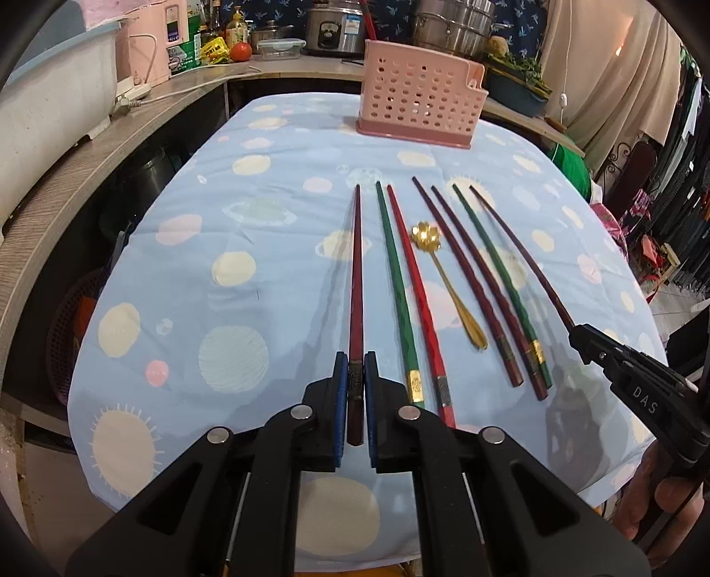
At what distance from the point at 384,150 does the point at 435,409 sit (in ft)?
1.018

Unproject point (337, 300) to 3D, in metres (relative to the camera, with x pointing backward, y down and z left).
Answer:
(-0.188, 0.009, 0.013)

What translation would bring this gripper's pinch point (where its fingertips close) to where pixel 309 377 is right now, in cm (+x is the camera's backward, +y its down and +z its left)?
(-2.4, 1.8, 2.7)

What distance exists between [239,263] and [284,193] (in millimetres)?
93

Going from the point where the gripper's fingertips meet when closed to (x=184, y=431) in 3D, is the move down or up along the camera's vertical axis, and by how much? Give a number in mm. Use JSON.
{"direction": "down", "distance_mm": 51}

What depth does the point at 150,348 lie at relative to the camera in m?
0.147

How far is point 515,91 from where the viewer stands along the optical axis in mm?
568

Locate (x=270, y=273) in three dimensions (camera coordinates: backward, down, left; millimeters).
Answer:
(-194, -11, 62)

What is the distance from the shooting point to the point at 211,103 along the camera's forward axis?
0.480 m

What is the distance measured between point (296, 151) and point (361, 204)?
5.13 inches

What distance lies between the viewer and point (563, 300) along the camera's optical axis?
21.3 cm

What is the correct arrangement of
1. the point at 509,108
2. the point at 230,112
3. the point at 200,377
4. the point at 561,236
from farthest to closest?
1. the point at 509,108
2. the point at 230,112
3. the point at 561,236
4. the point at 200,377

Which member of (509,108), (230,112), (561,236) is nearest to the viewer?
(561,236)

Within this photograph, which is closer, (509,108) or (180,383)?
(180,383)

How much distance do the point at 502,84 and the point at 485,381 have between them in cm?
89.9

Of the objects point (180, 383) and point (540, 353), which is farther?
point (540, 353)

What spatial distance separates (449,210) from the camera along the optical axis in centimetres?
26.1

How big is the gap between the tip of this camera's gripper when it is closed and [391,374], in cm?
4.2

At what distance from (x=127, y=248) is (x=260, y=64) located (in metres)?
0.715

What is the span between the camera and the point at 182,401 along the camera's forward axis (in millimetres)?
132

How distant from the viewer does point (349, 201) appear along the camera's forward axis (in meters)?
0.252

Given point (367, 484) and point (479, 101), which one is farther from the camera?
point (479, 101)

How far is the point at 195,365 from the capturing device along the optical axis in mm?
147

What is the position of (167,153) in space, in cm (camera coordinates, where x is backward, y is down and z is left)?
(-43.6, -29.4, 41.2)

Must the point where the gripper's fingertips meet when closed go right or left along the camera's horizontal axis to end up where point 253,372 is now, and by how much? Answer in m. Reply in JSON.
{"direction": "left", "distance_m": 0.062}

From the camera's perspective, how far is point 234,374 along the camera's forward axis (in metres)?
0.149

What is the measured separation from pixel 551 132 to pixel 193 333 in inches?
40.66
